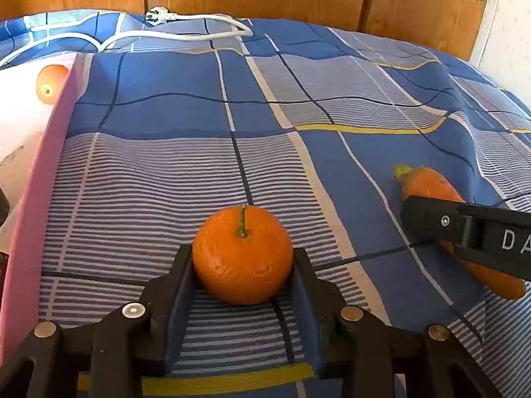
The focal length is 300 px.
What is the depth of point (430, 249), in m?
0.13
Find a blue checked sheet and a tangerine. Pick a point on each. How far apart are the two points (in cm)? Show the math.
Blue checked sheet: pixel (297, 119), depth ≈ 22.5 cm
Tangerine: pixel (243, 251), depth ≈ 9.8 cm
Gap in the image plane ≈ 8.1 cm
Depth gap = 22.5 - 9.8 = 12.7 cm
Total distance = √(gap in the image plane² + depth gap²) = √(8.1² + 12.7²) = 15.1 cm
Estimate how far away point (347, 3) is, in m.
0.45
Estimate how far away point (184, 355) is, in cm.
9.2
